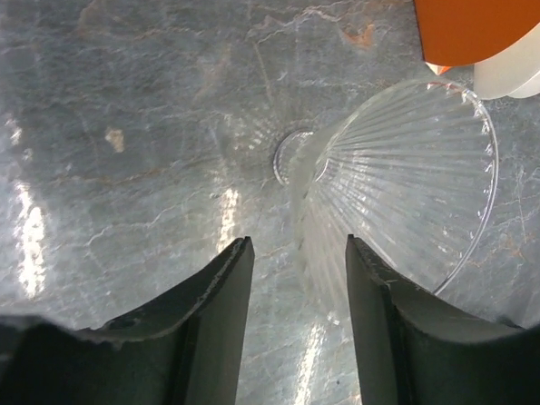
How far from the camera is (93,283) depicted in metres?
0.184

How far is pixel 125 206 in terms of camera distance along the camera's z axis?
6.99 inches

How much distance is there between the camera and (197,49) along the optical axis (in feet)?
0.542

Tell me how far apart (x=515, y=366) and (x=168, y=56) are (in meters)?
0.161

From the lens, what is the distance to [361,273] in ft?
0.355

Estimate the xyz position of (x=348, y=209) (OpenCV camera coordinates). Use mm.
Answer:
(42, 4, 208)

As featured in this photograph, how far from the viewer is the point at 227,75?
17.4 centimetres

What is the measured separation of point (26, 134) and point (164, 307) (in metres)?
0.107

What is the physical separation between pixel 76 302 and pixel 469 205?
18.0cm

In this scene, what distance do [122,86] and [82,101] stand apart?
1.6 cm

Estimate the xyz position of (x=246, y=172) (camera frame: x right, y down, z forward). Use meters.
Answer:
(-0.011, -0.015, 0.195)

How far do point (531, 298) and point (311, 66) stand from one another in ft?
1.155

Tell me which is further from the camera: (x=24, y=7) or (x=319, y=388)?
(x=319, y=388)

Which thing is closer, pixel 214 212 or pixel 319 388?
pixel 214 212

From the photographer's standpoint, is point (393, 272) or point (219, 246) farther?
point (219, 246)

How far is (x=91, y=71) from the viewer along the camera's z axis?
0.503 ft

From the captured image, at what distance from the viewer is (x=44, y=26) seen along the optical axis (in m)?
0.143

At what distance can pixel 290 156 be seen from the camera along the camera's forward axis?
0.202m

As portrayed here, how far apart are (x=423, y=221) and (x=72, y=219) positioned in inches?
6.07

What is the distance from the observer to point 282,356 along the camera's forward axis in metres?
0.254

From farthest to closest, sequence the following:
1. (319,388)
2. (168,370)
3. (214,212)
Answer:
(319,388), (214,212), (168,370)

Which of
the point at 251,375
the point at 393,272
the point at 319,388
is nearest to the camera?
the point at 393,272

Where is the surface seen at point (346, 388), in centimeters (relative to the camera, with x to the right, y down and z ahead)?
(5.9, 14.2, 29.6)
